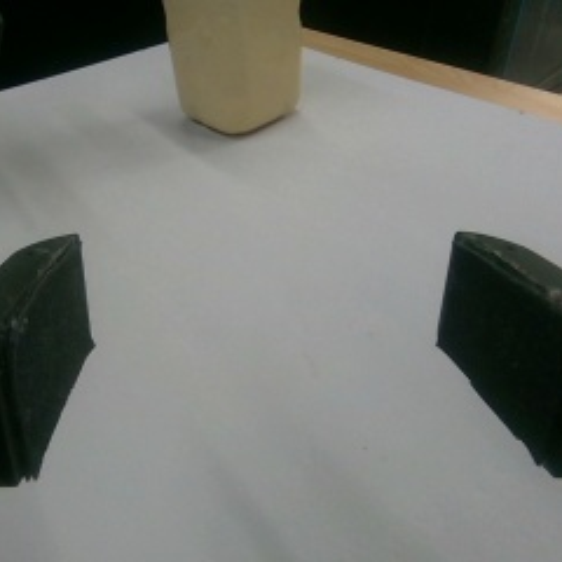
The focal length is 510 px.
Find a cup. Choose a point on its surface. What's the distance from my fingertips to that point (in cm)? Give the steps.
Where the fingertips would meet: pixel (268, 310), depth ~ 11.2 cm
Cup: pixel (237, 62), depth ~ 36.4 cm
Forward = object depth - fingertip depth = 36.4 - 11.2 = 25.2 cm
Right of the fingertips ~ -0.2 cm
Down from the fingertips ~ -16.3 cm
Total distance = sqrt(forward**2 + right**2 + down**2) = sqrt(25.2**2 + (-0.2)**2 + (-16.3)**2) = 30.0 cm
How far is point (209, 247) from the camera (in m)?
0.300
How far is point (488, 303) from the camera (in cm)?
8.9
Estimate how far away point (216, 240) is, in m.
0.304
